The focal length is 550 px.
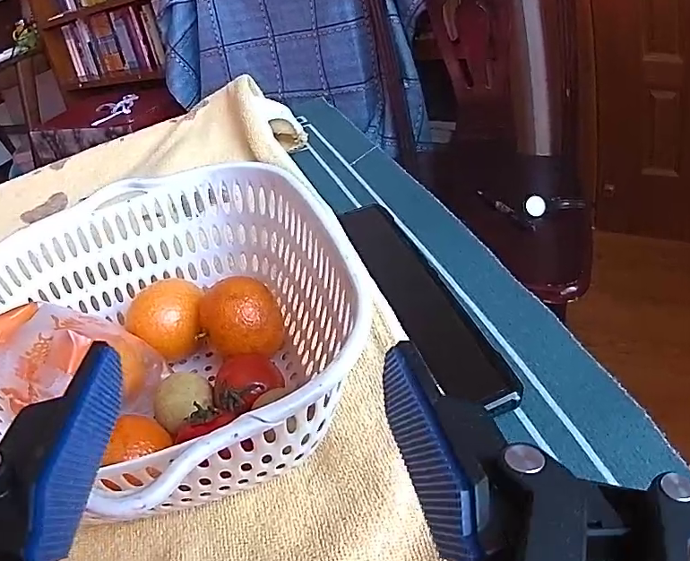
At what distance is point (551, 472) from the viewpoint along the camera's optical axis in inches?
3.11

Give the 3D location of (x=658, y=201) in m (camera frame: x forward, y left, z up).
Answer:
(1.279, -0.836, 0.178)

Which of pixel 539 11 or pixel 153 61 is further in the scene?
pixel 153 61

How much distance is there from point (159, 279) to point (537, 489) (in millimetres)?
235

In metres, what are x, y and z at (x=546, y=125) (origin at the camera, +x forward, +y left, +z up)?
(1.313, -0.528, 0.378)

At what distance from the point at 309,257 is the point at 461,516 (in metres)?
0.161

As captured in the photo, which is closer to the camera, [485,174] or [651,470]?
[651,470]

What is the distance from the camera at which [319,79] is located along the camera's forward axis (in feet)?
3.557

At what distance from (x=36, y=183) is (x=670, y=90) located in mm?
1309

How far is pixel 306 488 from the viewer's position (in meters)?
0.198

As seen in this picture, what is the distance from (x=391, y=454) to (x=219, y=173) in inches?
6.06

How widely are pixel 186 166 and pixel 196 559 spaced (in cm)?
30.2

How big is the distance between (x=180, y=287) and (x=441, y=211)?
169 mm

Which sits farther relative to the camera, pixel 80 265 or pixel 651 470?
pixel 80 265

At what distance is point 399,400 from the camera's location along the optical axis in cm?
11.1

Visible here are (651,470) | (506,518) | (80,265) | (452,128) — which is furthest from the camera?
(452,128)

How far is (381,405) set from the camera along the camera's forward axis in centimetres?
21.2

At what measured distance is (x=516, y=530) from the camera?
0.072m

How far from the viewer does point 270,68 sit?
44.42 inches

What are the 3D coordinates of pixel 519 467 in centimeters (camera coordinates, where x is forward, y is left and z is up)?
(8.0, -2.8, -2.9)

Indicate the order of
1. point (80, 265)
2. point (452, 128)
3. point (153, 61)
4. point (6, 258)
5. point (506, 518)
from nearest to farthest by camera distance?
point (506, 518) → point (6, 258) → point (80, 265) → point (452, 128) → point (153, 61)

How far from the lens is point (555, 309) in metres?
0.699

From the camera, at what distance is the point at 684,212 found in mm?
1251
